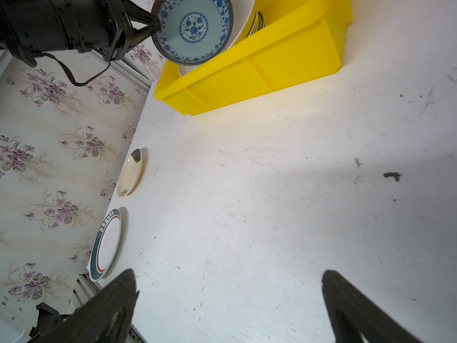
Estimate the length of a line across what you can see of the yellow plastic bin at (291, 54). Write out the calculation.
Actual span ≈ 35.7 cm
Edges: (159, 77), (350, 20)
Span in pixels = sqrt((350 - 159)^2 + (77 - 20)^2) = 199 px
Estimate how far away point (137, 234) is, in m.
0.462
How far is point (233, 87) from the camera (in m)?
0.320
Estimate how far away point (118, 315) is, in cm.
8.1
